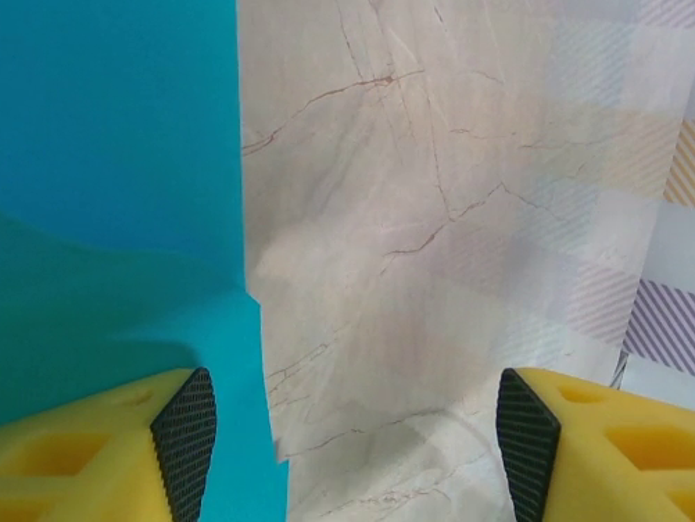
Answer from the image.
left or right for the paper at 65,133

I'm going with left.

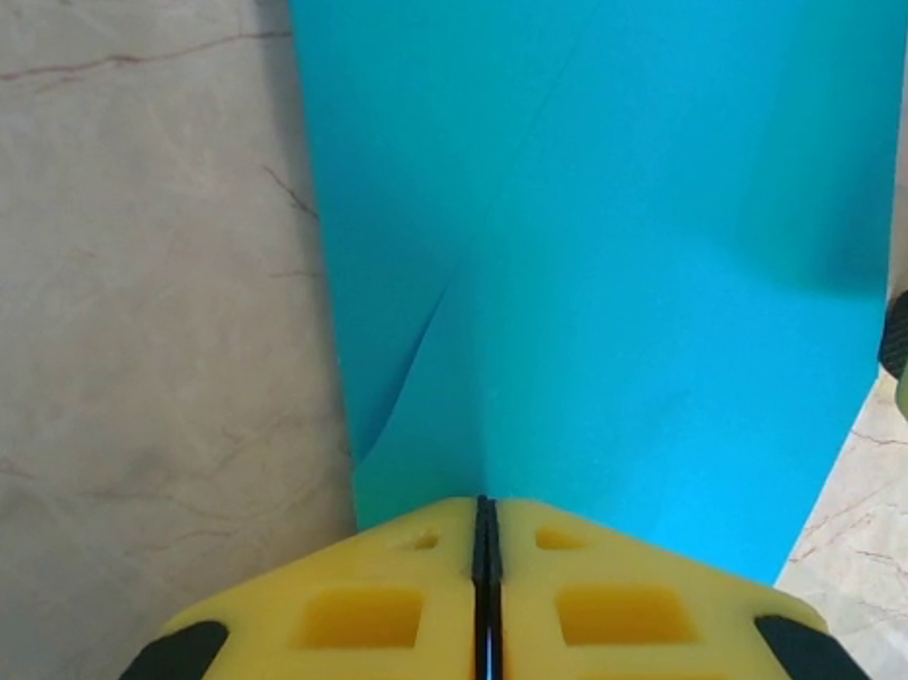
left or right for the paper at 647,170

I'm going with right.

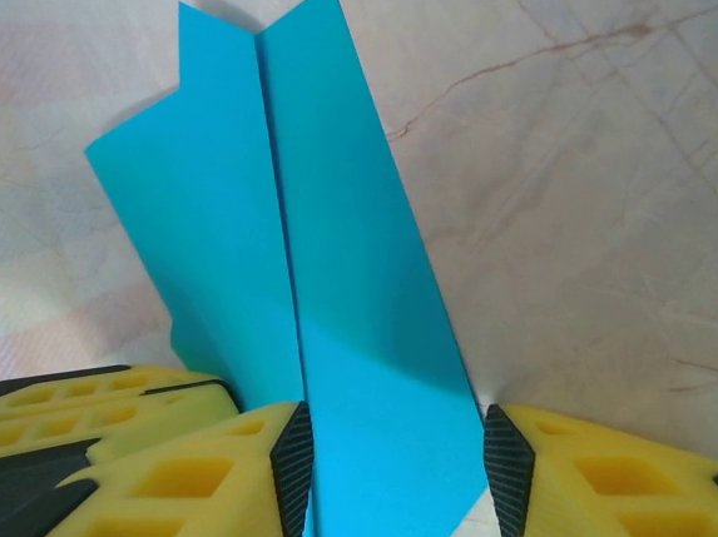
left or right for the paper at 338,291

I'm going with left.

